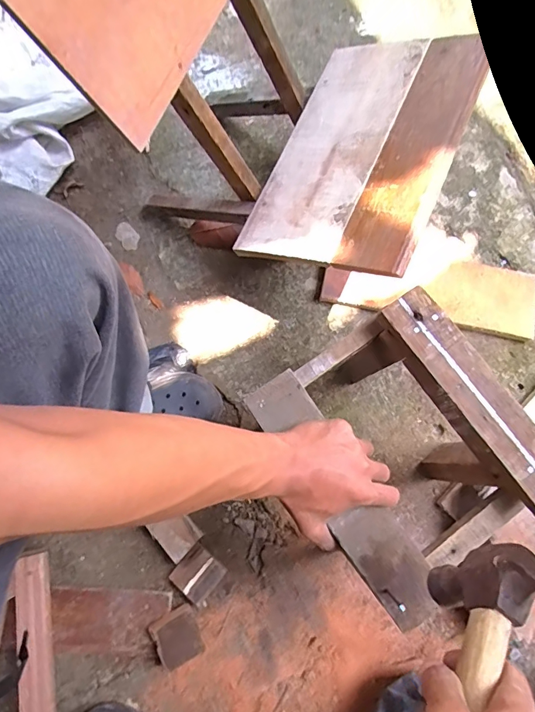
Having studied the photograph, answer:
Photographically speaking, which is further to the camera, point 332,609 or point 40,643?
point 332,609

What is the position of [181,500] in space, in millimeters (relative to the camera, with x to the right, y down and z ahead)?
(-52, 87, 266)

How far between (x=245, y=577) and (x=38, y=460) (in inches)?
21.28

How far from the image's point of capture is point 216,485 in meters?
0.30

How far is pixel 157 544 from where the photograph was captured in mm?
656

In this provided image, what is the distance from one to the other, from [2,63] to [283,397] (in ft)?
2.82

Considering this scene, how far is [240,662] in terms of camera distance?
0.62m

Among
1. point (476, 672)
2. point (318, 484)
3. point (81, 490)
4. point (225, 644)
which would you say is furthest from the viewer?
point (225, 644)

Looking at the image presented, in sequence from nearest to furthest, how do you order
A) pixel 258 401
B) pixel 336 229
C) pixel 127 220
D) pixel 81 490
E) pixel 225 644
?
1. pixel 81 490
2. pixel 258 401
3. pixel 336 229
4. pixel 225 644
5. pixel 127 220

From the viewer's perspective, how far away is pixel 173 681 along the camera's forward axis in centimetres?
60.9

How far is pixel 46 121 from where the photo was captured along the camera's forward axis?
2.425 feet

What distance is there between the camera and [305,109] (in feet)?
2.07

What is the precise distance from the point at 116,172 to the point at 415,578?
0.77 meters

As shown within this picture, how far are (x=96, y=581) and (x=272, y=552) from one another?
0.26 m

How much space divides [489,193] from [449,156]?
35.6 centimetres

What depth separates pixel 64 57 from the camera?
0.36 m

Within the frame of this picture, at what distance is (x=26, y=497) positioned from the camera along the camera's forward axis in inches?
7.40

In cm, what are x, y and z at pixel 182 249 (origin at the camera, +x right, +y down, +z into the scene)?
(-14.3, -18.0, 74.5)

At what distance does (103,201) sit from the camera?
775 millimetres

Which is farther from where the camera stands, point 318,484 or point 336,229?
point 336,229

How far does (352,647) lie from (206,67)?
100.2cm

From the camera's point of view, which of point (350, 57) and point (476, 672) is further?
point (350, 57)

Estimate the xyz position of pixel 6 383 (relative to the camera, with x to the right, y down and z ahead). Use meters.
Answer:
(-0.148, 0.016, 0.250)
